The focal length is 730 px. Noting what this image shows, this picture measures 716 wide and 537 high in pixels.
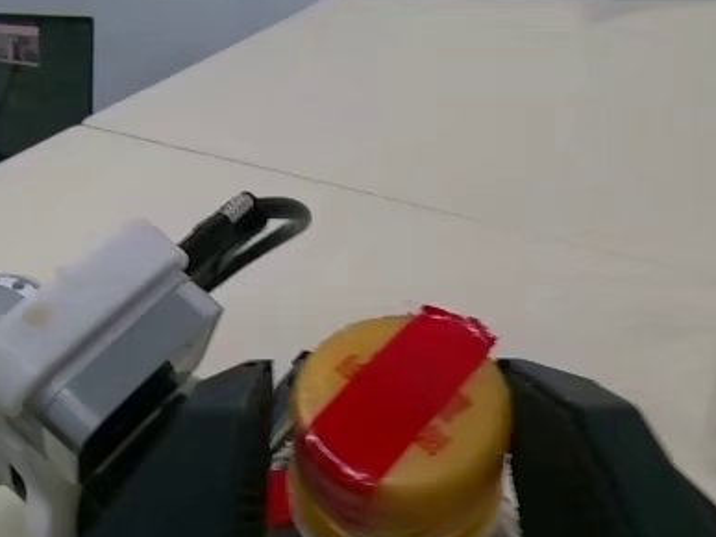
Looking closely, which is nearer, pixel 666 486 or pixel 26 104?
pixel 666 486

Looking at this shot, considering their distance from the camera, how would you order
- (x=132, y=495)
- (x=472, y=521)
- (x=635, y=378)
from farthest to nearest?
(x=635, y=378), (x=472, y=521), (x=132, y=495)

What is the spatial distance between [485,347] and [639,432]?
0.070 ft

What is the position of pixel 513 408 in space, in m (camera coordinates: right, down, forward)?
(0.018, 0.017, 0.086)

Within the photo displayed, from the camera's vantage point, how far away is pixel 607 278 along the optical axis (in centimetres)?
35.3

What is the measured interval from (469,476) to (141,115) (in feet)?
2.181

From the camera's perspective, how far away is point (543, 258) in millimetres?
377

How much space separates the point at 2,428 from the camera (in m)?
0.141

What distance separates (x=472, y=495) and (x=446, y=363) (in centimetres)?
1.6

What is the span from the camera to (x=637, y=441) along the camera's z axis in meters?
0.073

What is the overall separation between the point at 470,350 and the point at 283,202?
114 millimetres

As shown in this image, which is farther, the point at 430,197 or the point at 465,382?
the point at 430,197

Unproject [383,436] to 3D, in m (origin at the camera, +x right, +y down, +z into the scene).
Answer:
(0.003, 0.020, 0.086)

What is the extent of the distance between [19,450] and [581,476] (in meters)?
0.119

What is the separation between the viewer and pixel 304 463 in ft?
0.289

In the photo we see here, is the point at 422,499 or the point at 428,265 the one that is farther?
the point at 428,265

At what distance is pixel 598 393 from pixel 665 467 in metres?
0.012

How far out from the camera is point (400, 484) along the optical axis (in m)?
0.082

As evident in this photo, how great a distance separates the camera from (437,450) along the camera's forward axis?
8.5 cm

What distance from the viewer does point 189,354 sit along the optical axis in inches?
5.95

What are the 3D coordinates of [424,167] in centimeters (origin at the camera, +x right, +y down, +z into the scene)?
(4.2, -6.4, 47.7)

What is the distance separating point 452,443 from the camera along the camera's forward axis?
8.6cm

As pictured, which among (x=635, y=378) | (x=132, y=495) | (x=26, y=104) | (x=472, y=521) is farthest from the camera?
(x=26, y=104)
